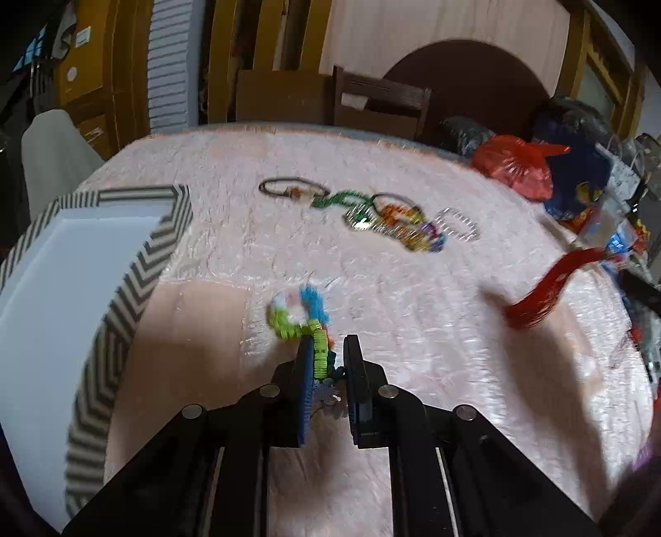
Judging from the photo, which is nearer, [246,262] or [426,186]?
[246,262]

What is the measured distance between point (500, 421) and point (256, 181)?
340 mm

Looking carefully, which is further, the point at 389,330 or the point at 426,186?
the point at 426,186

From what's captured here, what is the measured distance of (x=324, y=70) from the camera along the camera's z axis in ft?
2.484

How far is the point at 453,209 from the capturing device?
32.1cm

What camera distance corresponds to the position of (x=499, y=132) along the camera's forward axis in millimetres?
911

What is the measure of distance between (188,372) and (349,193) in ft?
0.823

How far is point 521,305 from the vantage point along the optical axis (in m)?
0.186

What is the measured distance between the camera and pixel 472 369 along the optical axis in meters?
0.155

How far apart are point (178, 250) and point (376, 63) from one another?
1.124 meters

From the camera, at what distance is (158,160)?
309mm

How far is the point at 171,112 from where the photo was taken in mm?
710

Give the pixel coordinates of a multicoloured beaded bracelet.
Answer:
[298,313]

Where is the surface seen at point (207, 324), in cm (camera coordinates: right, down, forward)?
(-7.9, 3.0, 14.8)

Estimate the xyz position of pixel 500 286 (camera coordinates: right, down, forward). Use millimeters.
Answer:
(178, 9, 225)

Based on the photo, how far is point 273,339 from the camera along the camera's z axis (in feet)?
0.494

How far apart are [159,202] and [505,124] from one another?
1.435 metres

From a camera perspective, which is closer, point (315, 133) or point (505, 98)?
point (315, 133)
